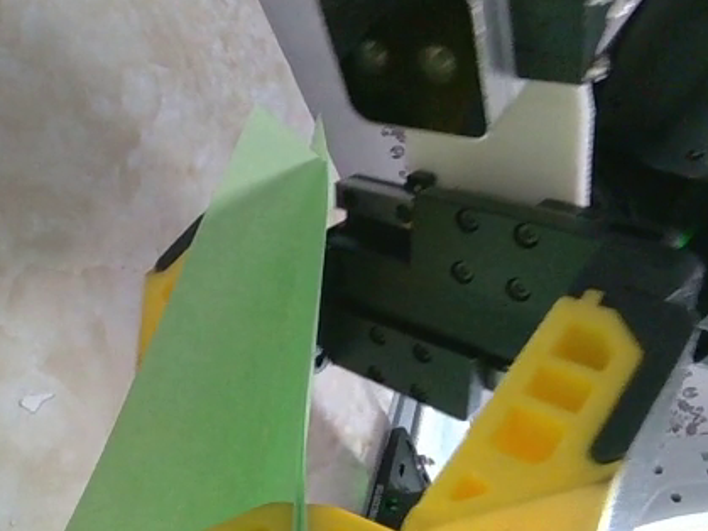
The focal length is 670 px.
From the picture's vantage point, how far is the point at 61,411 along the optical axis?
0.248m

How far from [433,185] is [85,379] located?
0.168m

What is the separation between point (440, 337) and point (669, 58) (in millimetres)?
100

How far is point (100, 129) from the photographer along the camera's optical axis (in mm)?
328

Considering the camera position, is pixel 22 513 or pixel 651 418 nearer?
pixel 651 418

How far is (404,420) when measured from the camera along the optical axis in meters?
0.582

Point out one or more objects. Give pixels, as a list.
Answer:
- sheet [220, 393]

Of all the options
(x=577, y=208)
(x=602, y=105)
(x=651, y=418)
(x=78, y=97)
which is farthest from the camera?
(x=78, y=97)

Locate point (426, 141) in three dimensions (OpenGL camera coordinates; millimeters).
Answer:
(19, 34, -186)

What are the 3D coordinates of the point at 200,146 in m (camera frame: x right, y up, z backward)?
(-0.097, 0.075, -0.415)

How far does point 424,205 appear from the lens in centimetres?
18.2

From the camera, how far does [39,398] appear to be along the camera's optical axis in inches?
9.45

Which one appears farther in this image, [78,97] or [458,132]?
[78,97]

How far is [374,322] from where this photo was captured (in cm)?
20.6

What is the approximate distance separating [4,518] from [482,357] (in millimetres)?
166

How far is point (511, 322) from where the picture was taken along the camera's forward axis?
0.181 metres

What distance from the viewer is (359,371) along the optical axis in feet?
0.715

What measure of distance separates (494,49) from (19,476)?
20.4 centimetres
